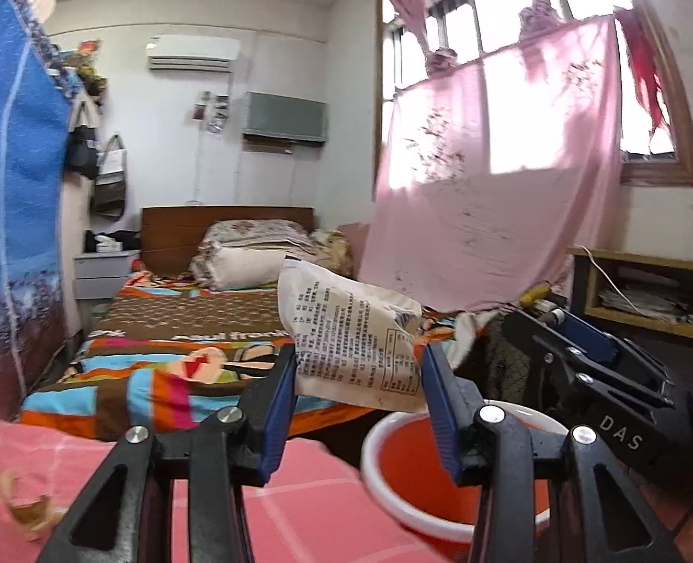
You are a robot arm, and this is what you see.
How far back from the lens is the pink curtain seen at (495, 176)?
Answer: It's roughly 118.2 cm from the lens.
How far away does the crumpled white printed wrapper seen at (351, 337) sit from the point where this was shot?
Answer: It's 11.3 cm away.
Please report the distance between the lens and the pink checked cloth seen at (311, 541).
Answer: Maybe 17.9 cm.
